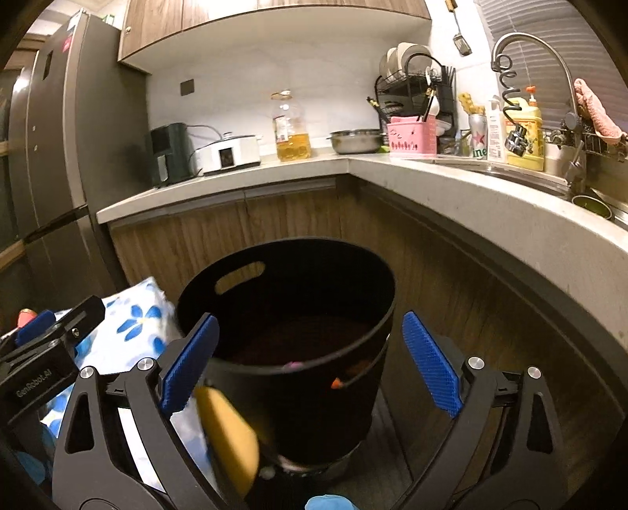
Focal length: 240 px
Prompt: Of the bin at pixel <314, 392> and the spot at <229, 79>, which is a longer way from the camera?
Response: the spot at <229, 79>

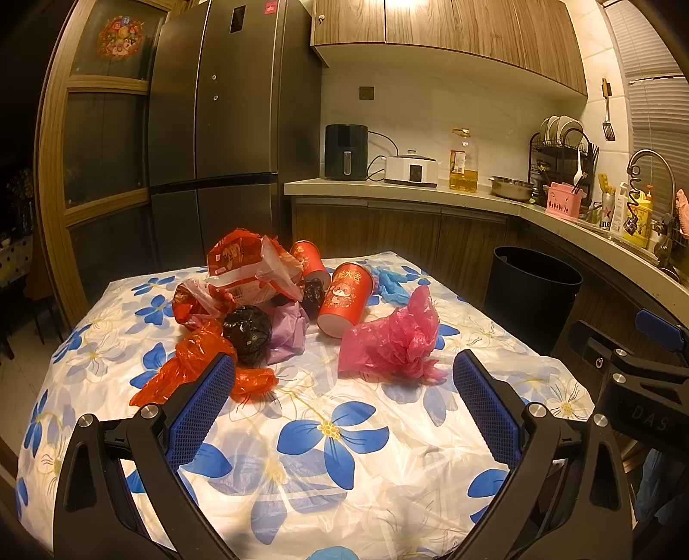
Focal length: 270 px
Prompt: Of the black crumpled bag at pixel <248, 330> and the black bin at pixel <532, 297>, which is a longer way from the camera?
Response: the black bin

